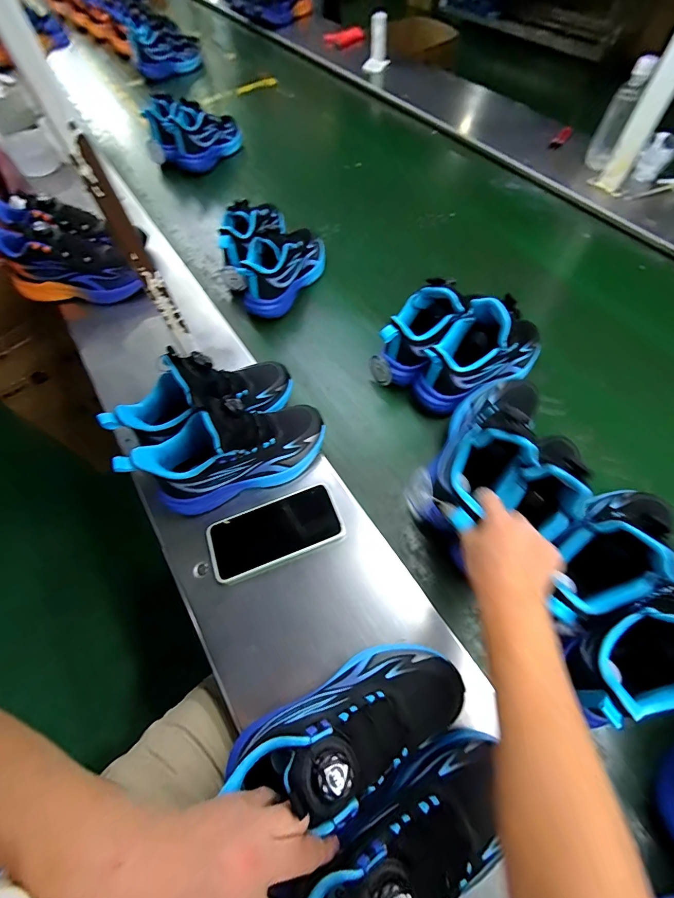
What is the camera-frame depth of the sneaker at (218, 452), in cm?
46.2
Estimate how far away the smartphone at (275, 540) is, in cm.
46.4
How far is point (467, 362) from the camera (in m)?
0.480
